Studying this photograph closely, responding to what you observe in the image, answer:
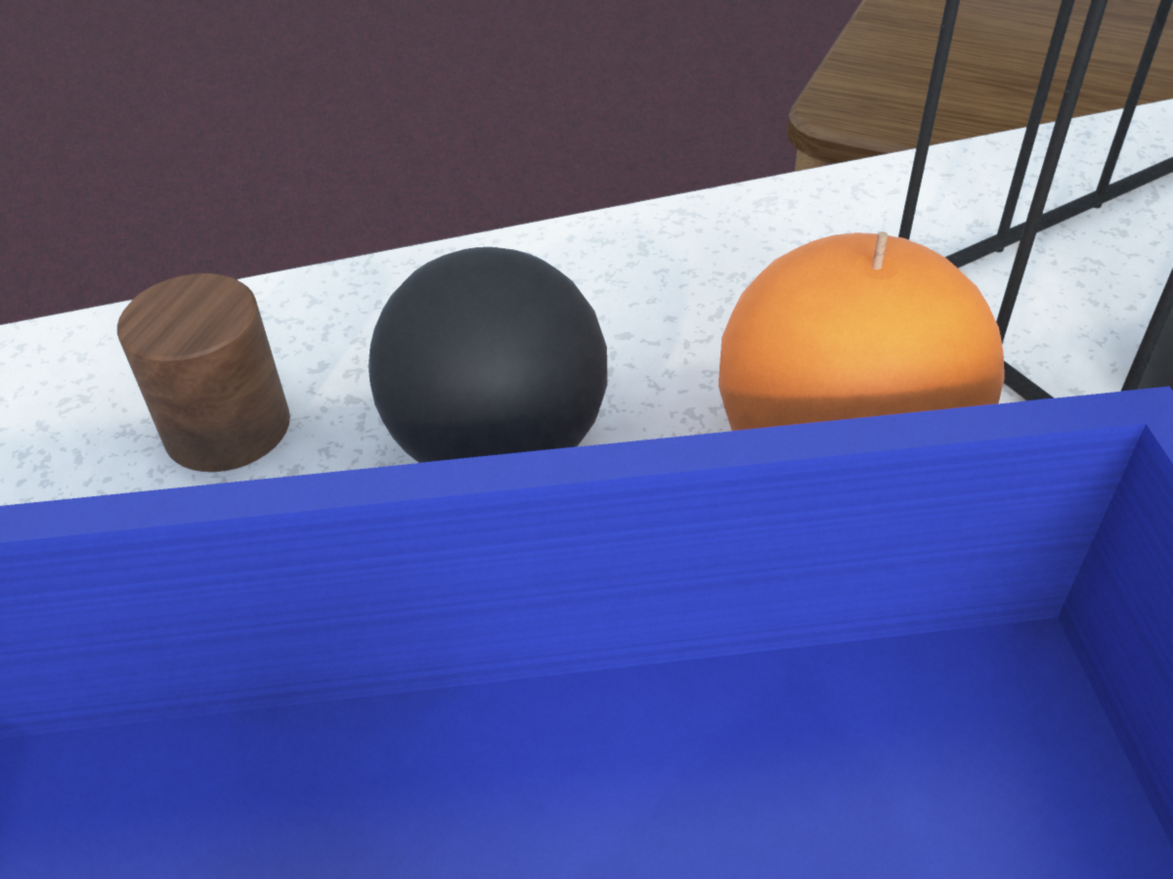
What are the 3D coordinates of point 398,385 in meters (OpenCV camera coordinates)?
(-0.050, -0.015, 0.301)

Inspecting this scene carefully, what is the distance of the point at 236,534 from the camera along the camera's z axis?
0.238 m

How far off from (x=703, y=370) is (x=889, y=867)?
0.568ft

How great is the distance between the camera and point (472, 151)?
6.015 feet

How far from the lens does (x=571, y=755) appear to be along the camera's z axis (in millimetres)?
273

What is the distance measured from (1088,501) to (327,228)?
61.10 inches

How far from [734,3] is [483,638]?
84.23 inches

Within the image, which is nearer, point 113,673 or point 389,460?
point 113,673

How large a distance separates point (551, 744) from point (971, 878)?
10.0 cm

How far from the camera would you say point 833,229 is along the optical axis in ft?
1.407

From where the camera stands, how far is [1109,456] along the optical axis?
25.3 cm

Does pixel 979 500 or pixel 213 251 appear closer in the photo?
pixel 979 500

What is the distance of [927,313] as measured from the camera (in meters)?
0.285

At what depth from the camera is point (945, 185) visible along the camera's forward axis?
17.63 inches

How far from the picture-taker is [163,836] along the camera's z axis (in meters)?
0.262

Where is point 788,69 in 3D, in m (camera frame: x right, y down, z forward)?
(0.358, -0.656, 1.997)

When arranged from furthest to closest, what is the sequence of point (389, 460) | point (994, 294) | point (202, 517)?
point (994, 294) → point (389, 460) → point (202, 517)

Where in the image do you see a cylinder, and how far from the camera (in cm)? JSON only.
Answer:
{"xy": [205, 371], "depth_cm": 32.0}
